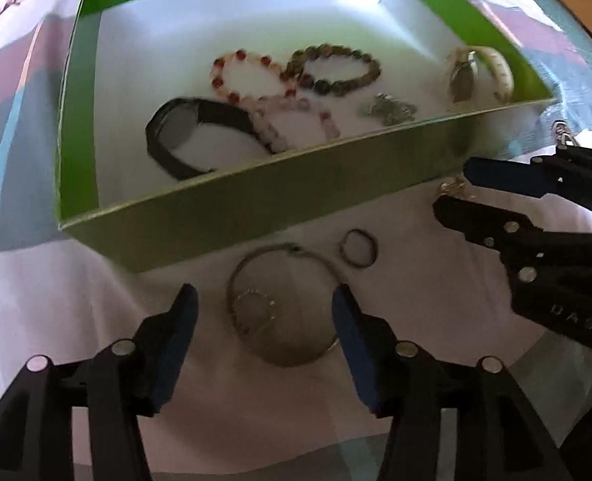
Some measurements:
I'd like the distance from the camera to the point at [89, 140]. Reply in plain English.
The point at [89, 140] sits about 112 mm away.
Is the point at [233, 96] or is the point at [79, 115] the farther one from the camera? Reply in plain English.
The point at [233, 96] is the more distant one.
depth from camera for the point at [299, 36]
Reply in plain English.
I'd say 204 mm.
